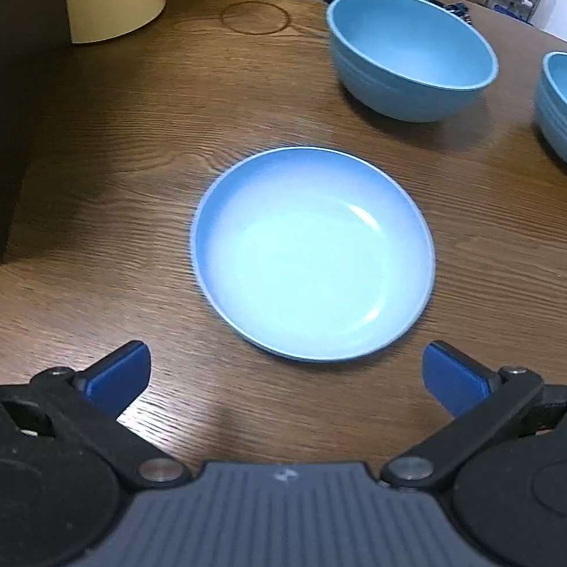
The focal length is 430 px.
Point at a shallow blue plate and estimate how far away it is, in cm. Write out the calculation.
Pixel: (314, 252)
Edge pixels: (190, 254), (435, 254)
Span in the image = 435 − 190 = 245 px
Physical span ≈ 14.5 cm
Depth = focal length × physical span ÷ span in the image = 430 × 14.5 ÷ 245 = 25.4 cm
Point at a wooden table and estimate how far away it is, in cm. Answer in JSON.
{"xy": [518, 292], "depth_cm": 28.0}
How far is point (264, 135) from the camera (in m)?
0.327
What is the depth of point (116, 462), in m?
0.061
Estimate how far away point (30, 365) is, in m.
0.216
